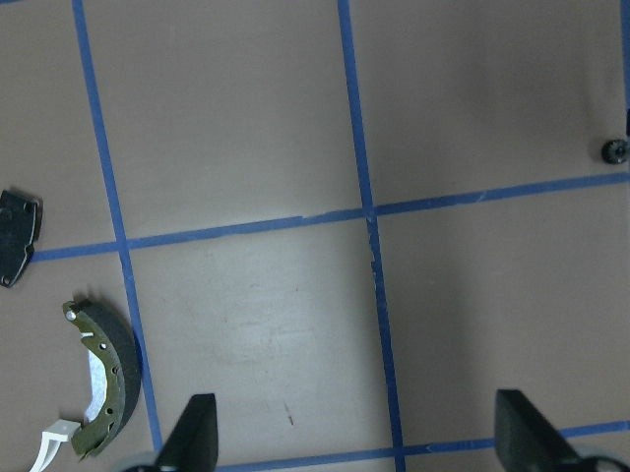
In the direction the fingers point, how far is the small black gear @ (613, 151) ahead of the jaws? A rough figure will do.
Answer:
0.26 metres
Robot, how far up or down in your own frame do you need to shift to line up with the small black gear @ (613, 151)? A rough figure will do.
Answer:
up by 0.11 metres
How far does the small black gear @ (613, 151) sit to either side of the jaws? A rough figure will do.
Answer:
right by 0.25 metres
